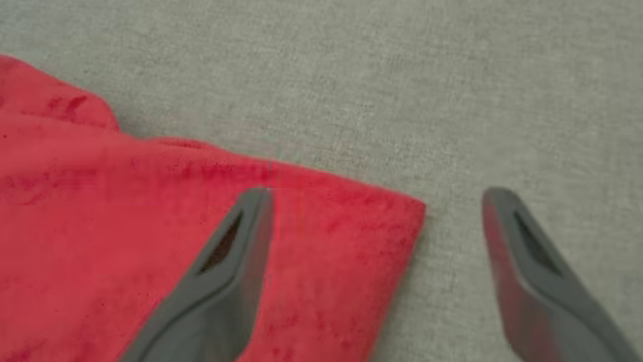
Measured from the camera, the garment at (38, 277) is 18.3 centimetres away.
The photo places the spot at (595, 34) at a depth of 22.6 centimetres.
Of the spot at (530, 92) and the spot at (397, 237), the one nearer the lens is the spot at (397, 237).
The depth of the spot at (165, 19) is 27.4 centimetres.
